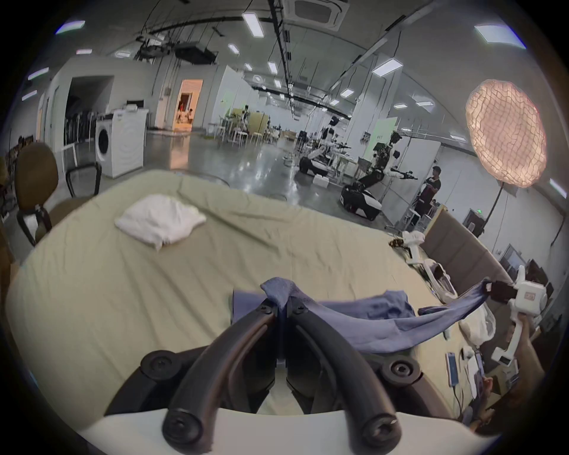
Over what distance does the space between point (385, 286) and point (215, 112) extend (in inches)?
282.95

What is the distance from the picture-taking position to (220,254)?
0.445 meters

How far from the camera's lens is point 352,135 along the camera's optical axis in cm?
492.9

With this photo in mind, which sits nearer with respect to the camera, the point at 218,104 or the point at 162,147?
the point at 162,147

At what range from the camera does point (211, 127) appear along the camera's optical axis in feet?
16.757

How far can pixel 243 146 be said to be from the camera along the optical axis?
189.00 inches

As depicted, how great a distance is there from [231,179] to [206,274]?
84.64 inches

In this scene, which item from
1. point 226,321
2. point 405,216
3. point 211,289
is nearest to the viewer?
point 226,321

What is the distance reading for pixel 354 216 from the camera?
2.511m

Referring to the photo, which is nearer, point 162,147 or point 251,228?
point 251,228

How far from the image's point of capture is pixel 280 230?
640 mm

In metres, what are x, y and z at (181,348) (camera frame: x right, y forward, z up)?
(-0.187, 0.214, -0.218)

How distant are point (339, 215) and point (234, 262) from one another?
210.6 cm

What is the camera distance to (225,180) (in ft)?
7.120

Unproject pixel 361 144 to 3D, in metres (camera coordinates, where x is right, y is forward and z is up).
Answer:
(2.640, 4.945, 2.901)

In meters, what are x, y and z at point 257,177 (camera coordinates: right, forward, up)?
(-0.454, 2.678, 0.844)

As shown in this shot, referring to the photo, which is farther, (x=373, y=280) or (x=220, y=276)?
(x=373, y=280)

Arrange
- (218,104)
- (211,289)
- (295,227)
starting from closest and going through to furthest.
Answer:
(211,289) → (295,227) → (218,104)

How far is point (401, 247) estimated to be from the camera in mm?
864

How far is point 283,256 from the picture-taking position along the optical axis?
1.716 feet

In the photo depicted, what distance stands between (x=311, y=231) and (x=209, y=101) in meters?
7.002

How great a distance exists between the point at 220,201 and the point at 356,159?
3.777 metres

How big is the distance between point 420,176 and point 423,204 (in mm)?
1596
